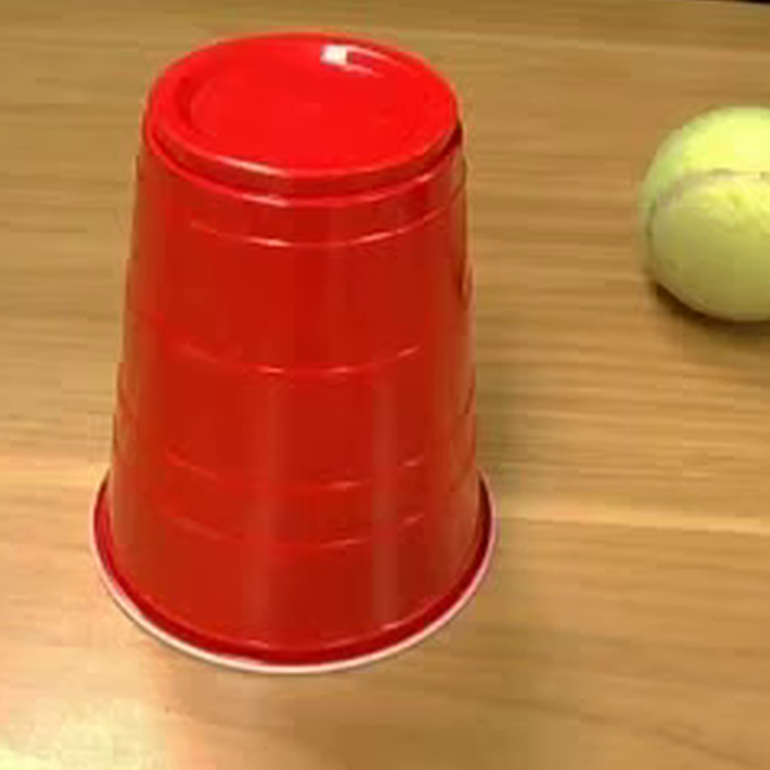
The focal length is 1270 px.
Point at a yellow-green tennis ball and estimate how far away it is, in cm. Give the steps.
Position in the image: (752, 192)
Endpoints: (748, 108), (748, 318)
Span in the image = 318 - 108 = 210 px
Real span ≈ 6.2 cm
Depth = focal length · real span / span in the image = 1270 · 6.2 / 210 = 37.5 cm
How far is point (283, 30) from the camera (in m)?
0.551
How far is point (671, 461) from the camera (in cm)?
33.4
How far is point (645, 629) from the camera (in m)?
0.285
